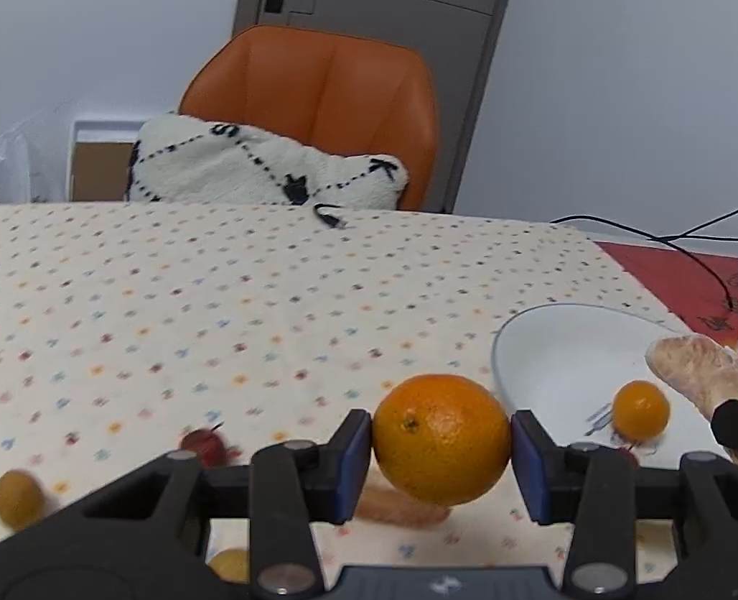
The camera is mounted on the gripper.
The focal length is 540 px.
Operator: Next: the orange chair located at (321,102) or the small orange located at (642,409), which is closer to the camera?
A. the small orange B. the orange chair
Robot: A
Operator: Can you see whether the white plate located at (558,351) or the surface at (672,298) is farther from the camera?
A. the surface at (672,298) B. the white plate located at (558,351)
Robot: A
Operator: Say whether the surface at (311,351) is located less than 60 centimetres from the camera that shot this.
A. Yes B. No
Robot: A
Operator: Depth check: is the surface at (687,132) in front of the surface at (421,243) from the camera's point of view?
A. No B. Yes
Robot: A
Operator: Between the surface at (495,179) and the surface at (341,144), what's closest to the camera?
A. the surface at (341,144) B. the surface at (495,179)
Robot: A
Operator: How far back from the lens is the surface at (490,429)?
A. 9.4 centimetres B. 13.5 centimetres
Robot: B
